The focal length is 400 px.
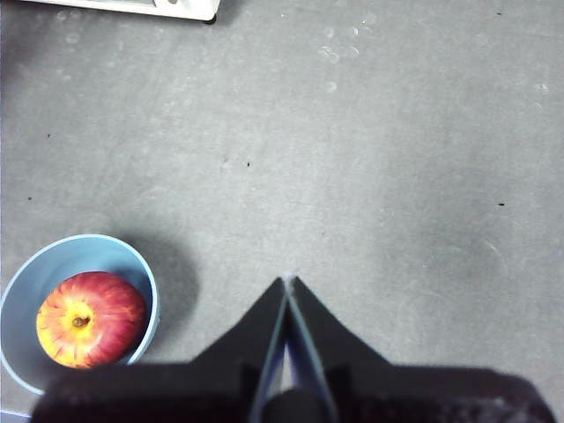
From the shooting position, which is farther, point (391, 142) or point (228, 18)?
point (228, 18)

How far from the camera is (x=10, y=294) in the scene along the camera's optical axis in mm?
309

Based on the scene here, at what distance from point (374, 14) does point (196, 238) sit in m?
0.334

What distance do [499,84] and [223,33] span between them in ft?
1.029

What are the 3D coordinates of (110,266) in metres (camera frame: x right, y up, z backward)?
(-0.161, -0.051, -0.359)

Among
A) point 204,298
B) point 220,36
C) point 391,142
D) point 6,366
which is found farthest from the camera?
point 220,36

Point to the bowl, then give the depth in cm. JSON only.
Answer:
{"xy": [53, 256], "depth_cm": 32.9}

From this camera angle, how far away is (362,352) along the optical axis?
0.084 m

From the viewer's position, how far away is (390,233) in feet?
1.224

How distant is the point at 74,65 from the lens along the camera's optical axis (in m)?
0.452

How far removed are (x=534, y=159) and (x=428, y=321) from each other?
199 millimetres

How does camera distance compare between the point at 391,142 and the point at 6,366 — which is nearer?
the point at 6,366

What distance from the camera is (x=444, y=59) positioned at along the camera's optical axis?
1.461 feet

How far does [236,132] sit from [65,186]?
178mm

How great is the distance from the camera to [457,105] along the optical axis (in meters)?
0.422

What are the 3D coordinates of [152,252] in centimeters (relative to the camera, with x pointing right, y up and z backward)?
(-12.7, -4.0, -37.2)

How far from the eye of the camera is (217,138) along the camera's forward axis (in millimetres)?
414

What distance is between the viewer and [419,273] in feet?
1.179
